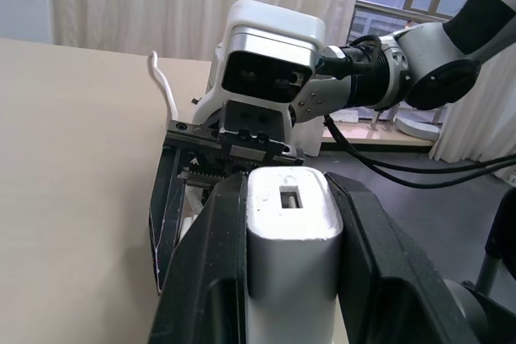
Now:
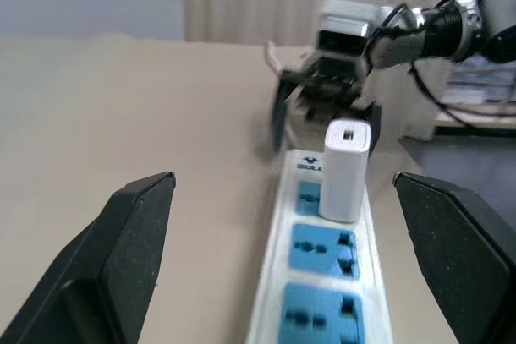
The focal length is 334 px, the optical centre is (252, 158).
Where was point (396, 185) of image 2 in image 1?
on the gripper
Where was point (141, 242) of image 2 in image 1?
on the gripper
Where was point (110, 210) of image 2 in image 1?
on the gripper
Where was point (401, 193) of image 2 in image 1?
on the gripper
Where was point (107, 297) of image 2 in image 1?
on the gripper
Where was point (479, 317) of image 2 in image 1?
on the gripper
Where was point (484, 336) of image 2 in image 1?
on the gripper
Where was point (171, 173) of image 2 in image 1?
on the gripper
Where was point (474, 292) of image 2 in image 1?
on the gripper
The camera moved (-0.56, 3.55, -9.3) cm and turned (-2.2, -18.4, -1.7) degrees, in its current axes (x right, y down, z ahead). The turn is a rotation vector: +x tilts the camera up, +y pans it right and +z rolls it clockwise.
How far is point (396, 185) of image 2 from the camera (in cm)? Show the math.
Match in image 1: it moves with the camera, so can't triangulate
Depth ~ 10.6 cm
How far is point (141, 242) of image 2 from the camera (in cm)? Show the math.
Match in image 1: it moves with the camera, so can't triangulate
Depth ~ 7.6 cm
